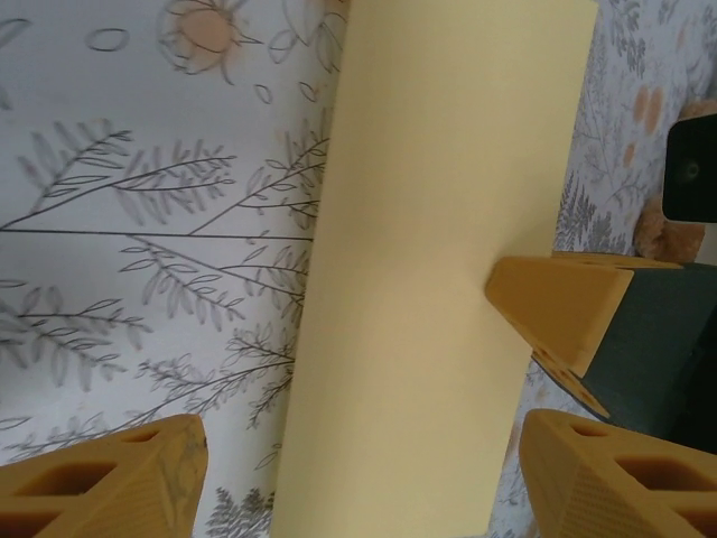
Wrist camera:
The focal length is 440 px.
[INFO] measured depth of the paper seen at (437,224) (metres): 0.133
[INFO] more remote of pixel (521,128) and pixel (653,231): pixel (653,231)
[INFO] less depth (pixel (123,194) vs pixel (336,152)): pixel (123,194)
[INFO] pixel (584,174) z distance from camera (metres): 0.300
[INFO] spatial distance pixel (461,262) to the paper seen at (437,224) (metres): 0.016
